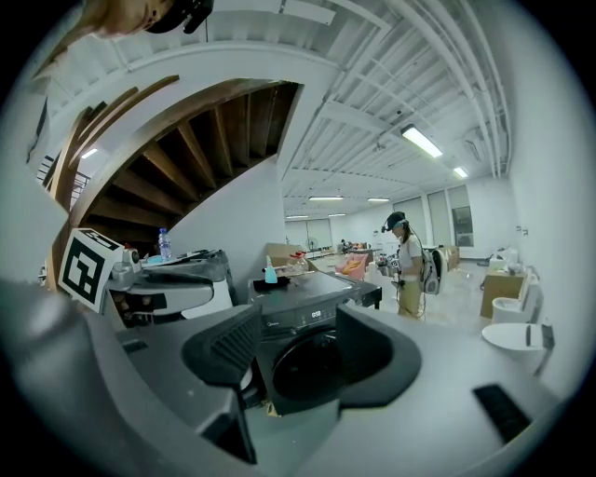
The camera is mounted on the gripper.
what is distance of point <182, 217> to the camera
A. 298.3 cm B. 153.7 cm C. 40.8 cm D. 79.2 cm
B
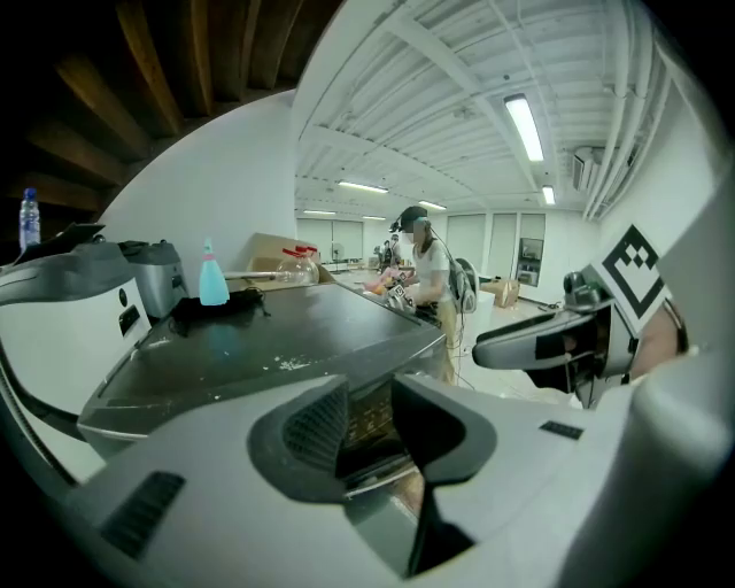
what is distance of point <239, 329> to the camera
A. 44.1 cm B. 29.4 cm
B
